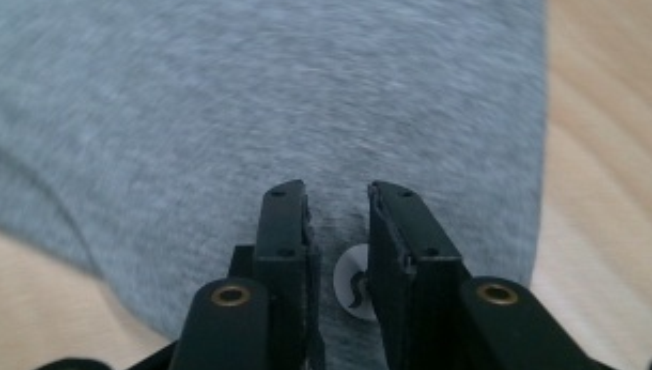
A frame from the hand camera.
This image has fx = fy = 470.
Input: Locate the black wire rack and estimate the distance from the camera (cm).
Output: This photo doesn't show any black wire rack.
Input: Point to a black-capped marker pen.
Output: I'd need a view that shows the black-capped marker pen, and this one doesn't.
